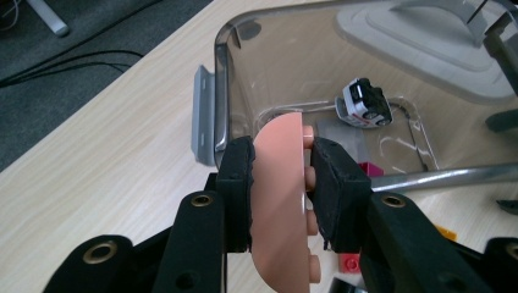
1. Is the toy car small enough across to fit a 10cm opening? Answer yes or no.
yes
2. what depth is the toy car at
about 26.2cm
3. Could you estimate how far the peach curved brick is from the camera?
about 9.6cm
